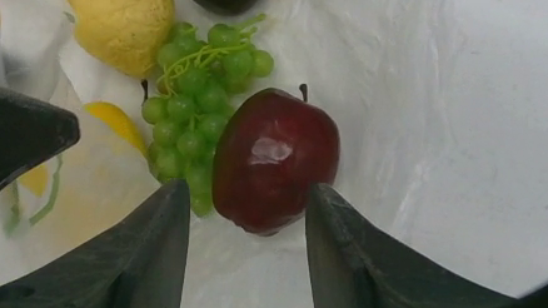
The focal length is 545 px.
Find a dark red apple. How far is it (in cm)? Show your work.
Pixel: (276, 155)
Edge pixels: (237, 224), (308, 105)
Size in pixels = √((308 - 237)² + (224 - 105)²) = 139 px
Physical size ≈ 7.9 cm
Distance from the camera = focal length · physical size / size in pixels = 545 · 7.9 / 139 = 31.0 cm
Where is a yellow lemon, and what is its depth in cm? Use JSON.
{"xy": [119, 9], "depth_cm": 33.9}
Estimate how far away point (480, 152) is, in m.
0.351
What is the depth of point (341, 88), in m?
0.374
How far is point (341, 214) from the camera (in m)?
0.115
